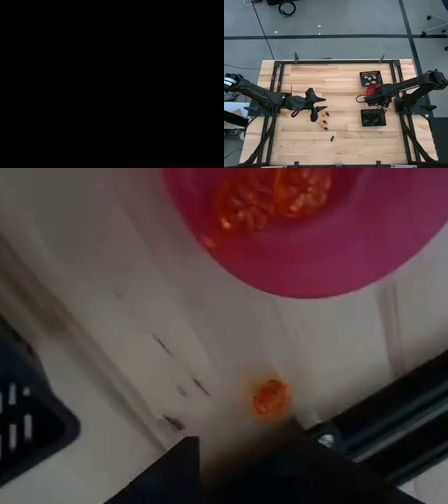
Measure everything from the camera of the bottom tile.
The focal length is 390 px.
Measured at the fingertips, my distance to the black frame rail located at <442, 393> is 17.8 centimetres.
